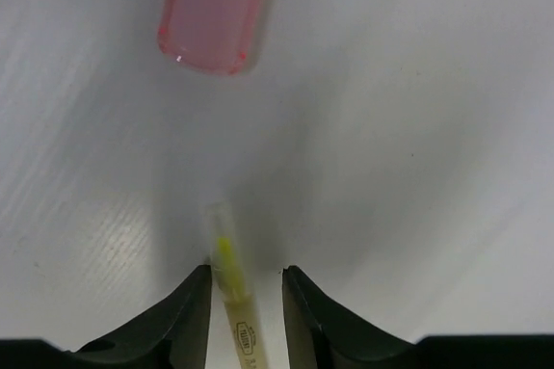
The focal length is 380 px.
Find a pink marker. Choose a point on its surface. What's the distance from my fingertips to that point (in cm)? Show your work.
Where the fingertips would meet: pixel (245, 274), depth ≈ 14.9 cm
Pink marker: pixel (215, 27), depth ≈ 11.6 cm
Ahead = object depth - fingertip depth = 11.6 - 14.9 = -3.3 cm
Right of the fingertips ≈ -0.9 cm
Down from the fingertips ≈ -8.1 cm
Straight-line distance = √(ahead² + right² + down²) = √((-3.3)² + (-0.9)² + (-8.1)²) = 8.8 cm
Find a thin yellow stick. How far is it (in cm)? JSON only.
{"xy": [244, 340], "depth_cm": 16.0}
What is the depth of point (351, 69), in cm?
13.0
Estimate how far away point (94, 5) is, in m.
0.112
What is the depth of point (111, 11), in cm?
11.3
